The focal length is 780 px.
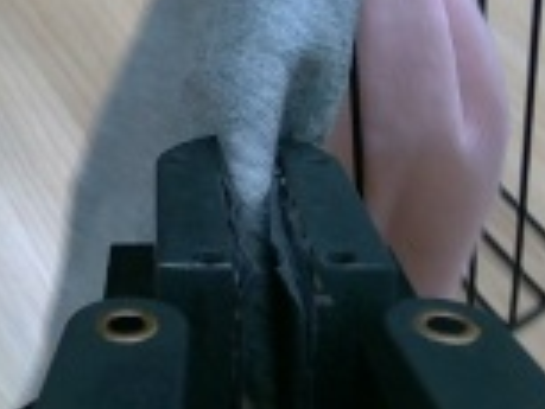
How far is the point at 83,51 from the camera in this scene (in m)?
0.447

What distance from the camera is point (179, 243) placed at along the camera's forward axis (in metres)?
0.080

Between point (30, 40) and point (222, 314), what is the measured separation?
1.336ft

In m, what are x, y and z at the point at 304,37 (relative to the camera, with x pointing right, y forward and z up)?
(0.004, 0.109, 0.024)

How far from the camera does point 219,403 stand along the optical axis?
78mm

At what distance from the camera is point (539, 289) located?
0.411 metres

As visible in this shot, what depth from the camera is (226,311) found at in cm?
7.7

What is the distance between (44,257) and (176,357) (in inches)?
12.41

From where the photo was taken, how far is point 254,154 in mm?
99

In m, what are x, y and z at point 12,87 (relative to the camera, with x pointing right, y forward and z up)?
(-0.147, 0.421, 0.066)

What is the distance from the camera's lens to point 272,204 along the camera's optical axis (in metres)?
0.096

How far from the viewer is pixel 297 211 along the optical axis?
8.8cm

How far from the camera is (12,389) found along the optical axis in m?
0.324

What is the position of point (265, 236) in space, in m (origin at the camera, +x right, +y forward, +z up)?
(-0.001, 0.094, -0.004)
